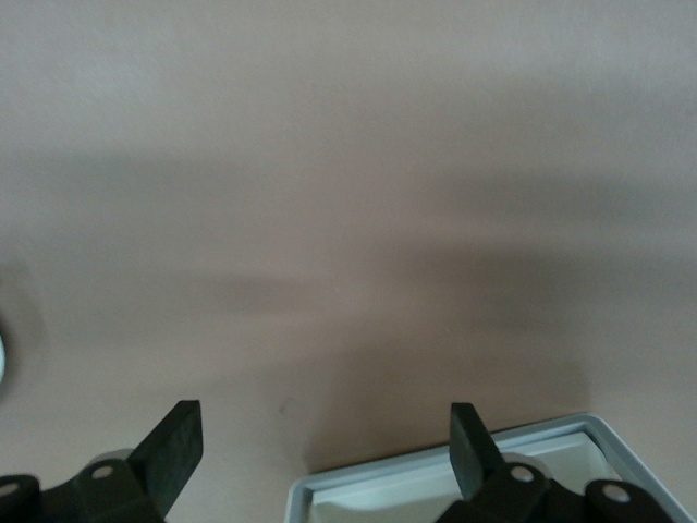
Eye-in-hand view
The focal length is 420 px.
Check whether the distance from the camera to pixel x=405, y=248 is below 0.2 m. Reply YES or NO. NO
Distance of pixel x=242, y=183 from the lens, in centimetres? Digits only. 31.1
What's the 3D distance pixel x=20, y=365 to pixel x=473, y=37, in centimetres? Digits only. 44.7
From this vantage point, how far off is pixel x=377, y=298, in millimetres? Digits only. 341
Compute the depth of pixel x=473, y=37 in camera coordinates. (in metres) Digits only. 0.279
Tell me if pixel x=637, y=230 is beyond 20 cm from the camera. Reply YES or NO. YES
